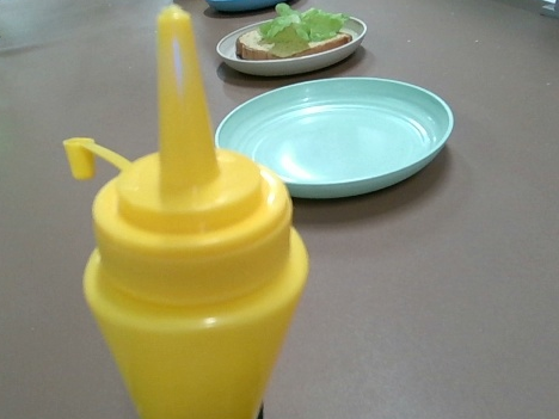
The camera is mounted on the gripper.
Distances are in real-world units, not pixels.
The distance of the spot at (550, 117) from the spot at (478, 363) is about 11.3 in.
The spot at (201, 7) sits 38.2 in from the camera.
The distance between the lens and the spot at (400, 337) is 9.7 in.
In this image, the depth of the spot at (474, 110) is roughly 17.8 in.
